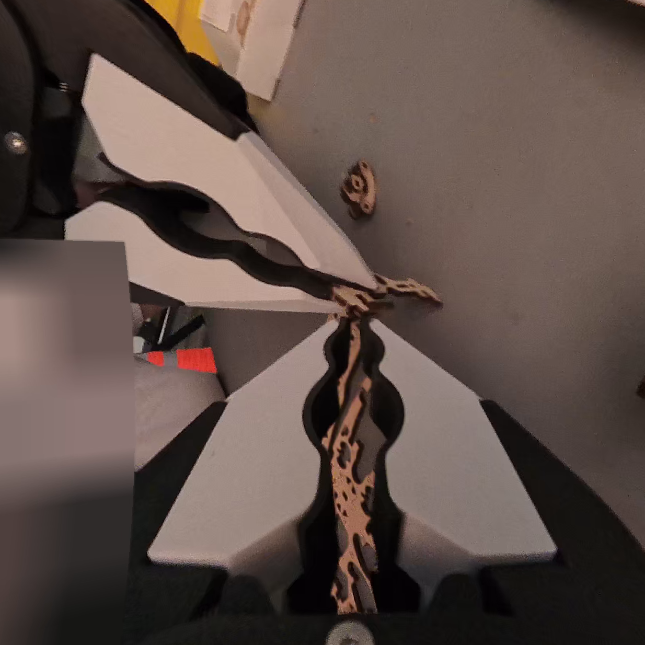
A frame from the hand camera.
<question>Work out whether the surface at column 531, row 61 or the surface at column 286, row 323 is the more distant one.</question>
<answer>surface at column 286, row 323</answer>
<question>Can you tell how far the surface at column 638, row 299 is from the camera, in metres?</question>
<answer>0.123</answer>
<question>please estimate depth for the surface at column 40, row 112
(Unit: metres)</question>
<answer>0.130</answer>
